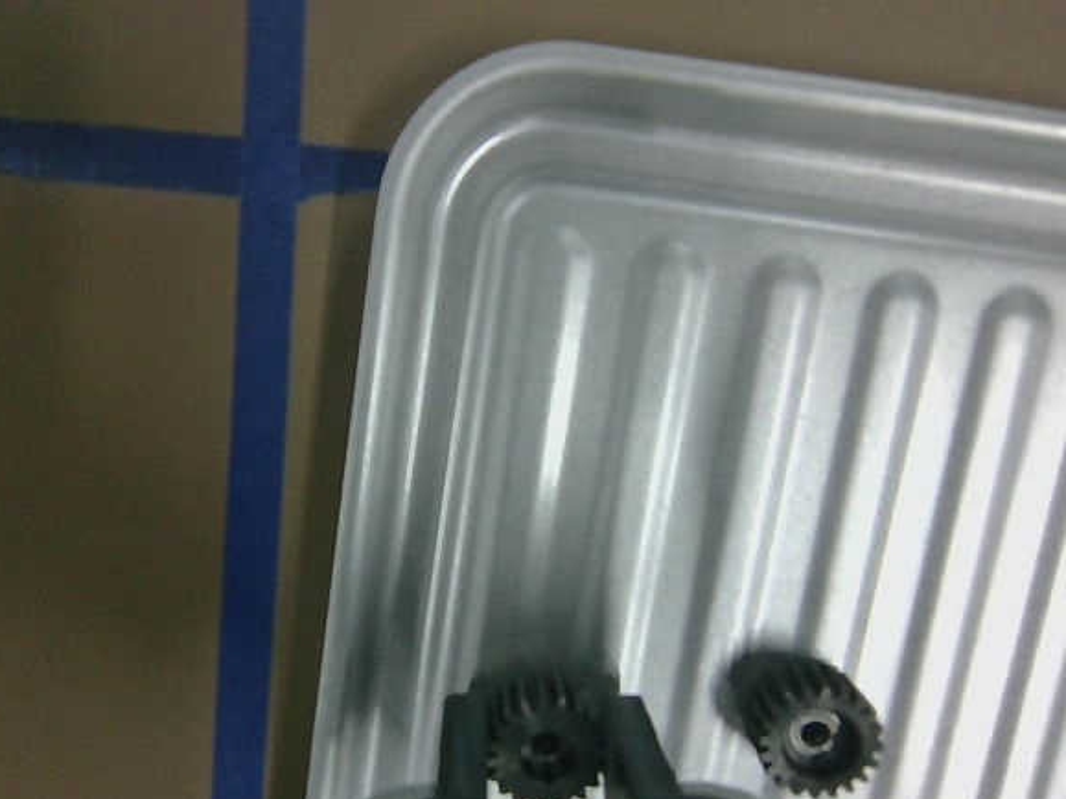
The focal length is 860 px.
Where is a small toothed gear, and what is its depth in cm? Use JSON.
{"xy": [814, 731], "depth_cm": 15.1}
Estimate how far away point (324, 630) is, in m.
0.159
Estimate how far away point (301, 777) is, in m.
0.164
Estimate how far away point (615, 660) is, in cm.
15.8
